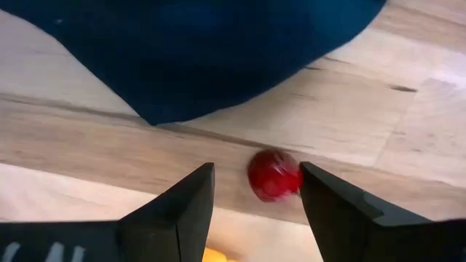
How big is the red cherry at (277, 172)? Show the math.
Physical size ≈ 2.3 cm
Edges: (250, 182), (298, 166)
Size in the image = √((298 − 250)² + (182 − 166)²) = 51 px
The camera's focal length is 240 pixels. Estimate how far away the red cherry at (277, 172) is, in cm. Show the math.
Depth = focal length × physical size ÷ size in the image = 240 × 2.3 ÷ 51 = 10.8 cm
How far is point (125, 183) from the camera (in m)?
0.121
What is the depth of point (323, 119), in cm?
10.1
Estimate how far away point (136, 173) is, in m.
0.118
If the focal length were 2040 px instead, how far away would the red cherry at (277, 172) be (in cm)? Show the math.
Depth = focal length × physical size ÷ size in the image = 2040 × 2.3 ÷ 51 = 92.0 cm
